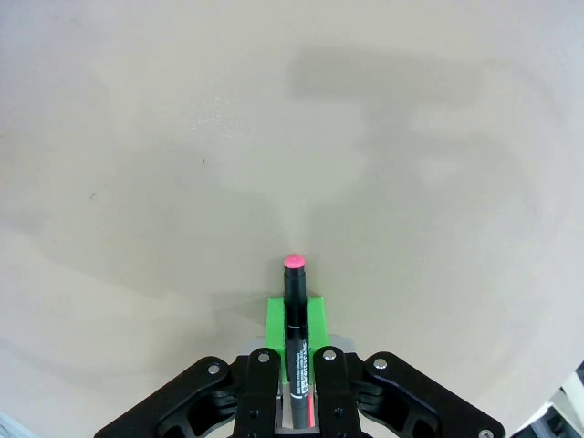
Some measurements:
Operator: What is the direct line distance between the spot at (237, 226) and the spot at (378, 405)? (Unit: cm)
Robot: 9.3 cm
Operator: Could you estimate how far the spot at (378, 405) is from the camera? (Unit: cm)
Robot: 9.6 cm
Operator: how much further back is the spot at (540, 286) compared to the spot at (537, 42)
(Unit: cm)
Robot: 5.0 cm
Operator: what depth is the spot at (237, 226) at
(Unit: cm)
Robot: 14.5 cm
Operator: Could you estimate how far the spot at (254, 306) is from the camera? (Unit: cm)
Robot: 16.1 cm
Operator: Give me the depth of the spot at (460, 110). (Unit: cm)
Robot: 12.4 cm
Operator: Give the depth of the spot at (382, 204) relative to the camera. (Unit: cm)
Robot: 14.0 cm
